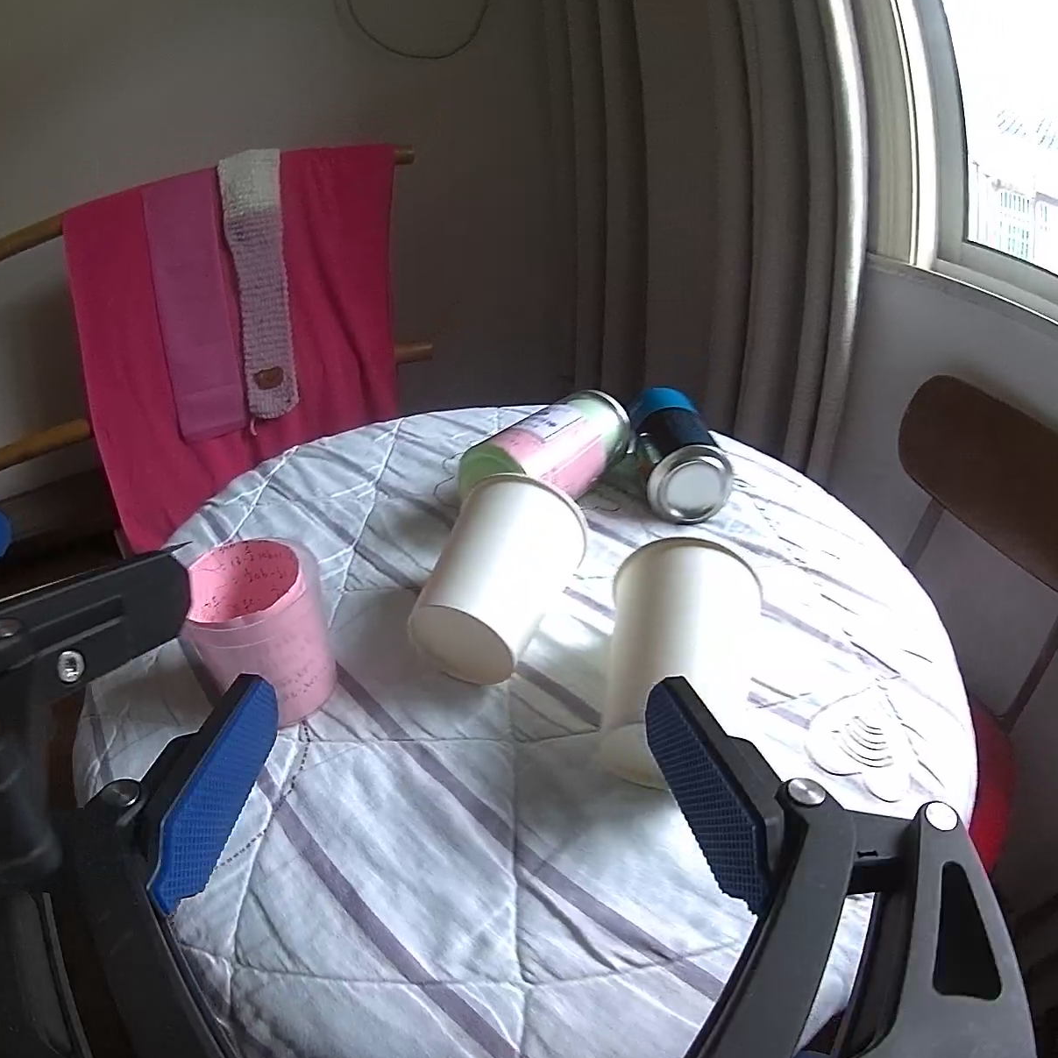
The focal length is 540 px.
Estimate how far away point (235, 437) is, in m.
1.072
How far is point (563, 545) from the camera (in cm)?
26.4
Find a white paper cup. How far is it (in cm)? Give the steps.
Pixel: (514, 547)
Edges: (450, 675), (546, 484)
Apparent span = sqrt((546 - 450)**2 + (675 - 484)**2) = 214 px
Physical span ~ 10.5 cm
Depth = focal length * physical span / apparent span = 540 * 10.5 / 214 = 26.5 cm
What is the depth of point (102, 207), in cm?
75.5
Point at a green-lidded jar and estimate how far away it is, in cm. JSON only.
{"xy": [573, 441], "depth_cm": 35.2}
